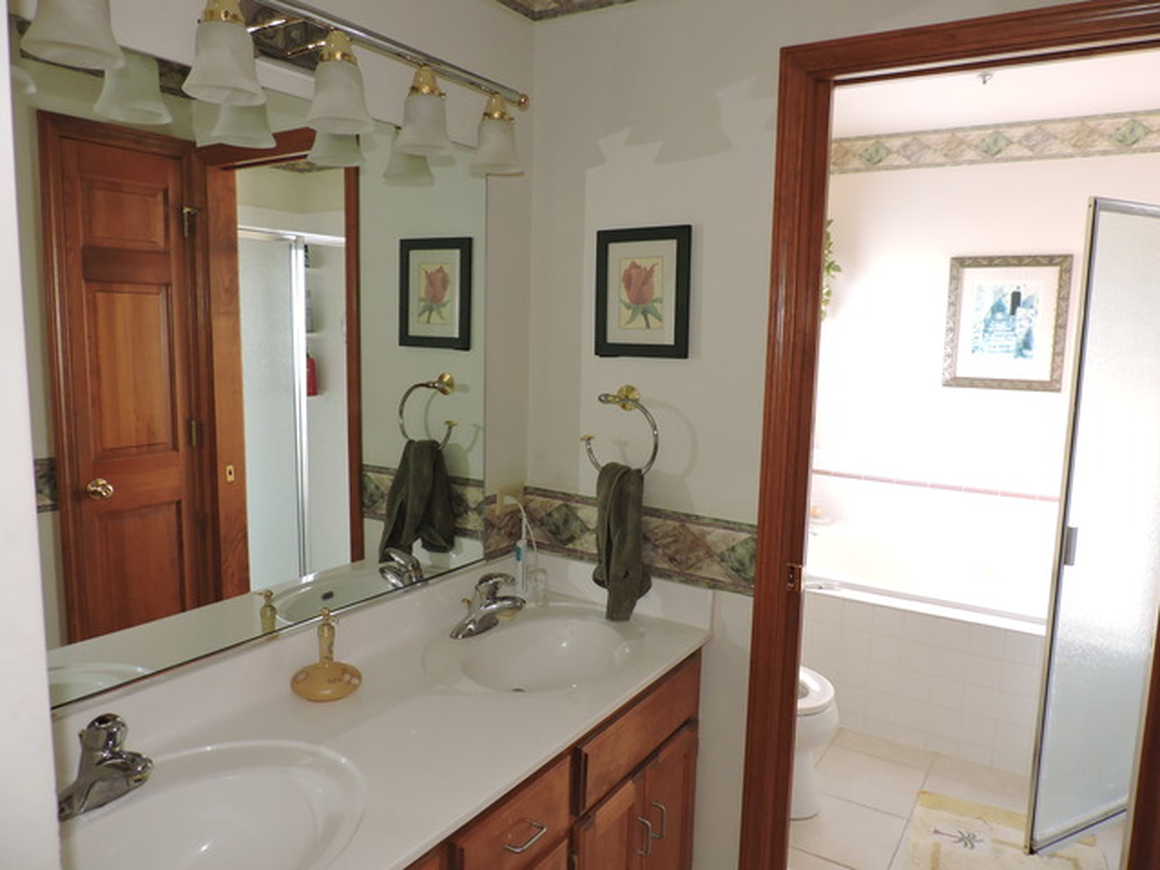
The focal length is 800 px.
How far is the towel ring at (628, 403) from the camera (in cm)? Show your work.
Edge pixels: (638, 391), (638, 470)
True size ≈ 19.7 cm
Size in pixels = 470 − 391 = 79 px
Distance from the camera = focal length × true size / size in pixels = 800 × 19.7 / 79 = 199.5 cm
